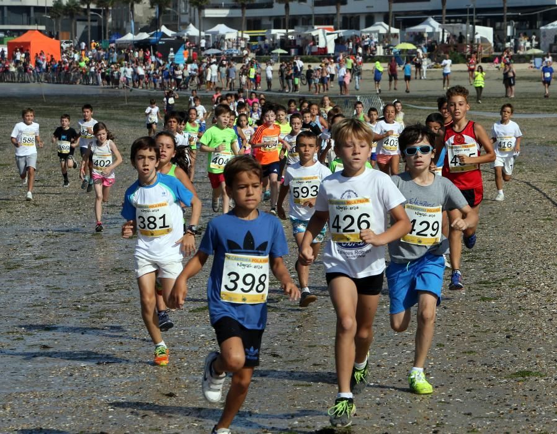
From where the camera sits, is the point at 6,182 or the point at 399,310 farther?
the point at 6,182

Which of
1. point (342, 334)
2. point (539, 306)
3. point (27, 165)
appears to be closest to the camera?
point (342, 334)

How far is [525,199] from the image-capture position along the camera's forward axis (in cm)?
1627

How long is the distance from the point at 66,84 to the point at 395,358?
2671 inches

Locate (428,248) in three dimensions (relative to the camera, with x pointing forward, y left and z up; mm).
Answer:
(6582, -1046, -218)

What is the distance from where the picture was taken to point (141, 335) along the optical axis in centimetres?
816

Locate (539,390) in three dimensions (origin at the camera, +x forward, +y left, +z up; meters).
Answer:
(6.39, -1.77, -1.18)

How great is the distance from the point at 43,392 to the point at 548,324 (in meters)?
4.30

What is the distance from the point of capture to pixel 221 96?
2433 cm

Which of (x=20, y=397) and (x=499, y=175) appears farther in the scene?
(x=499, y=175)

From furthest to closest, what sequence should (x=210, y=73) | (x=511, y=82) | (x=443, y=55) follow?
(x=443, y=55) > (x=210, y=73) > (x=511, y=82)

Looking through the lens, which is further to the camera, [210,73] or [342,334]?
[210,73]

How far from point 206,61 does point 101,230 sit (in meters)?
47.6

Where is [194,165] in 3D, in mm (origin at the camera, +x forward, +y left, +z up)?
(19656, 1746, 1076)

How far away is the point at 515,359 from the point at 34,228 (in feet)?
29.1

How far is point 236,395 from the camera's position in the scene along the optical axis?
530cm

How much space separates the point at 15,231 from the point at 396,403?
29.5 ft

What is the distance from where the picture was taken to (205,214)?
49.9ft

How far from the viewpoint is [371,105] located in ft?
98.6

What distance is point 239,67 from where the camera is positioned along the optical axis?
7475cm

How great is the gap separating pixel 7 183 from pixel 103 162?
6155mm

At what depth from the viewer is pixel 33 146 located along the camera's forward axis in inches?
678

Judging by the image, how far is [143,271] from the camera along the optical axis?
7.15 meters
